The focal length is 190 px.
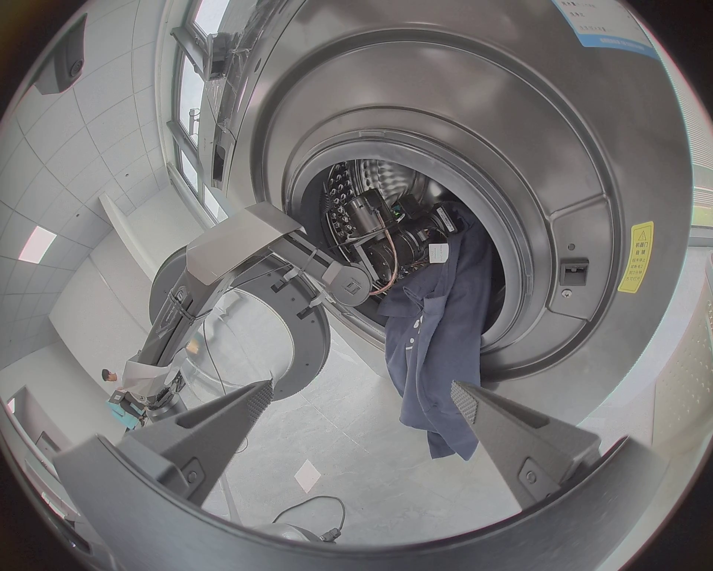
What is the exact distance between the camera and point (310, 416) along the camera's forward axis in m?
0.665

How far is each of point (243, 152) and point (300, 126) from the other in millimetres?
120

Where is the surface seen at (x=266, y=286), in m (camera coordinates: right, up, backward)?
(-0.172, -0.003, -0.346)

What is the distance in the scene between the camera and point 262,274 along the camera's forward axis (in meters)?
0.337

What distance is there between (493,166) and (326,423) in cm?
80.1

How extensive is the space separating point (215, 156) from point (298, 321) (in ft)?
1.115

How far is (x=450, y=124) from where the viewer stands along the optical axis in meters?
0.088

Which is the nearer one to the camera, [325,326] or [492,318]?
[492,318]

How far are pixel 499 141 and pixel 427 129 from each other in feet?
0.150

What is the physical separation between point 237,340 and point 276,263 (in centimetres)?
20.7

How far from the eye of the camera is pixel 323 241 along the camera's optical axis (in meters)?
0.334

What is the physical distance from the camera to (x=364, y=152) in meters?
0.131

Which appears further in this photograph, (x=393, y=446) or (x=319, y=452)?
(x=319, y=452)

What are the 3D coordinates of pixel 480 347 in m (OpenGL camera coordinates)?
(0.156, -0.080, -0.211)

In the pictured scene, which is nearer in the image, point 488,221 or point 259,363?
point 488,221

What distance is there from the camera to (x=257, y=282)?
0.341m

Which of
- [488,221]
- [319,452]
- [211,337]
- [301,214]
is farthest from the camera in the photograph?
[319,452]

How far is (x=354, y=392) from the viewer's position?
26.19 inches

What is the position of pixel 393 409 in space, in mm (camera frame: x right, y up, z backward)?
(116, -394, -532)

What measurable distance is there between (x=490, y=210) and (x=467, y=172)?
0.030m

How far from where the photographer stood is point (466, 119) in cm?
8.0

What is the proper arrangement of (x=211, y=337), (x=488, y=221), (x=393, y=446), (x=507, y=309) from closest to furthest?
1. (x=488, y=221)
2. (x=507, y=309)
3. (x=211, y=337)
4. (x=393, y=446)

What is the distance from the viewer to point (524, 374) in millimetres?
180
